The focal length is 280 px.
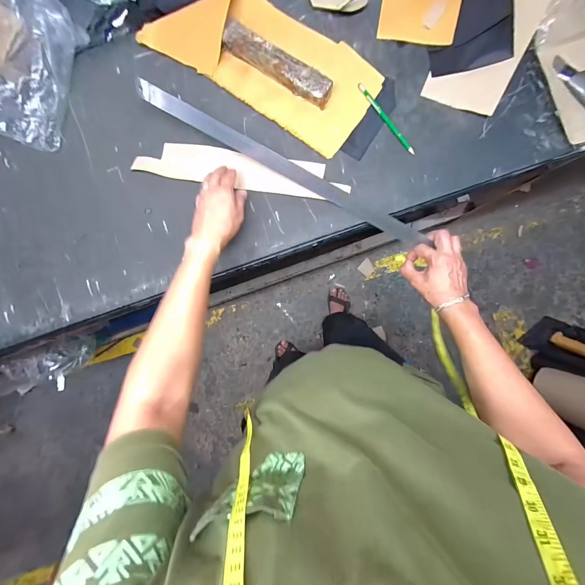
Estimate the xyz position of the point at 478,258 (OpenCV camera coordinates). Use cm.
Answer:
(91.8, -16.6, 136.3)

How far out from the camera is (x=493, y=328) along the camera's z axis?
4.517 feet

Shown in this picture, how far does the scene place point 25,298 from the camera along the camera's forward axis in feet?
1.84

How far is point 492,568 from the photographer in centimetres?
15.5

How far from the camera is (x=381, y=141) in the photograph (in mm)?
518

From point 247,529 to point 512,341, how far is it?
5.300 feet

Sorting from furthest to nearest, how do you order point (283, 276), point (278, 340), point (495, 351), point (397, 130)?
point (278, 340), point (283, 276), point (397, 130), point (495, 351)

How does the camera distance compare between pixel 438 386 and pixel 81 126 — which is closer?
pixel 438 386

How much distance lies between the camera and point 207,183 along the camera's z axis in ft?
1.56

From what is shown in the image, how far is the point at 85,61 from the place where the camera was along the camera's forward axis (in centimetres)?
55.4

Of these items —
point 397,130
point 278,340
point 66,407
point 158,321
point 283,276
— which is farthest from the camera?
point 66,407

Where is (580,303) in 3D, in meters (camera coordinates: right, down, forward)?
(1.390, 0.052, 1.333)

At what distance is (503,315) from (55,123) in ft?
5.80

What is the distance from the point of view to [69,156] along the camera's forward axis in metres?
0.56

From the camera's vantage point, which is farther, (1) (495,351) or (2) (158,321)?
(1) (495,351)

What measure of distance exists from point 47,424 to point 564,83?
94.32 inches

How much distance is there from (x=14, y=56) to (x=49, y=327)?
0.57 metres

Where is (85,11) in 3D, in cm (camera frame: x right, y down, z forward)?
(-41.4, -56.4, 55.4)

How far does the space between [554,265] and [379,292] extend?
2.698 ft

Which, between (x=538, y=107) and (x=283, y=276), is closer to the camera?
(x=538, y=107)

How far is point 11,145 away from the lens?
55.5 centimetres

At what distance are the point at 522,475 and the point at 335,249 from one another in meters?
1.06

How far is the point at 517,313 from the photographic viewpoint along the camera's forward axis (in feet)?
4.57
